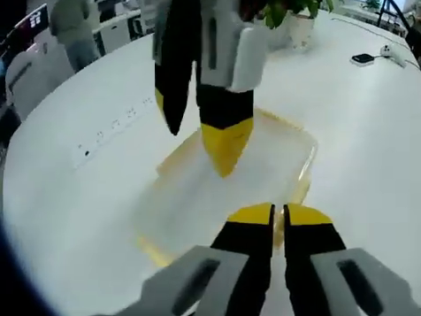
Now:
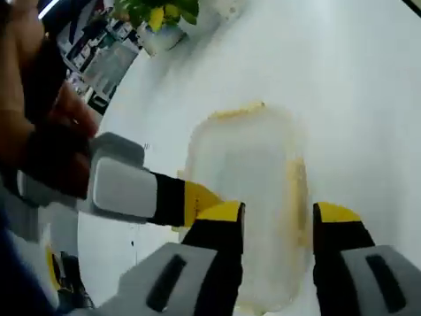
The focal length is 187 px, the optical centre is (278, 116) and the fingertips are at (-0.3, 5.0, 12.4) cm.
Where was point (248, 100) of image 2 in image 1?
[291, 118]
